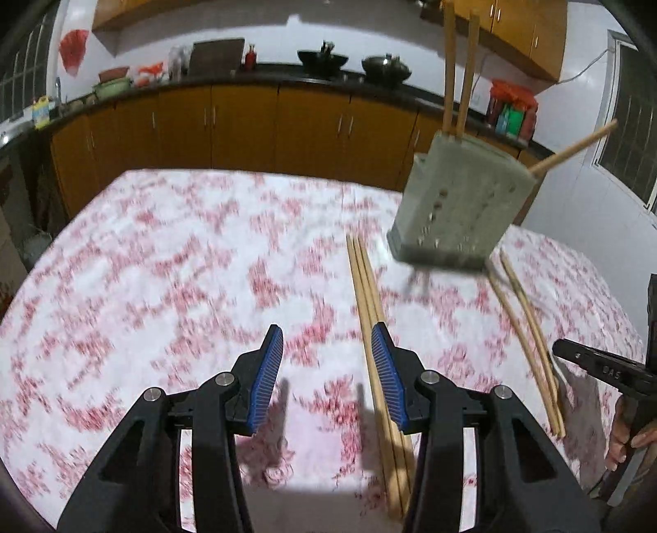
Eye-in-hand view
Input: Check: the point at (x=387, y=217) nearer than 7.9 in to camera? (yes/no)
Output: No.
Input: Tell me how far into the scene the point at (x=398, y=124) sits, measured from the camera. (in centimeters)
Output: 120.9 cm.
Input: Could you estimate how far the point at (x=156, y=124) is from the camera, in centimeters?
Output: 111.0 cm.
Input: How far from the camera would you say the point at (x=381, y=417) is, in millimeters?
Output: 146 mm.
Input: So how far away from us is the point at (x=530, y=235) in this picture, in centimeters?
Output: 43.5 cm.
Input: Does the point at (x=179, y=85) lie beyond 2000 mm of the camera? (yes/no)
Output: No.
